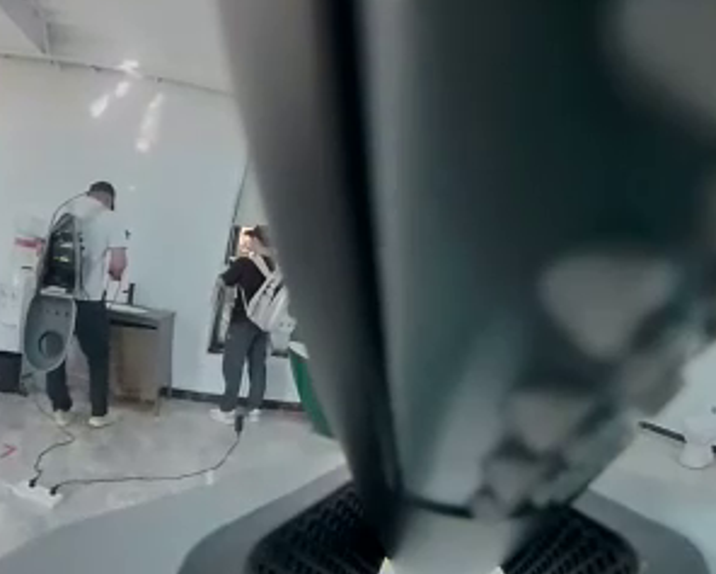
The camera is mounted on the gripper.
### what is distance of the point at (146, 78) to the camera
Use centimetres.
Somewhere near 290.2cm.

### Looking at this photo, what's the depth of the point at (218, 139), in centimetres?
I'd estimate 312.4cm.

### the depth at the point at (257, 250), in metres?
The depth is 2.930m.

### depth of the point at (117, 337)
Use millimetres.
Maybe 2577mm.

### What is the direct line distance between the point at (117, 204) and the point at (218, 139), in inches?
Looks like 40.8in.

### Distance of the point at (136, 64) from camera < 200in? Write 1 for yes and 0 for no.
1

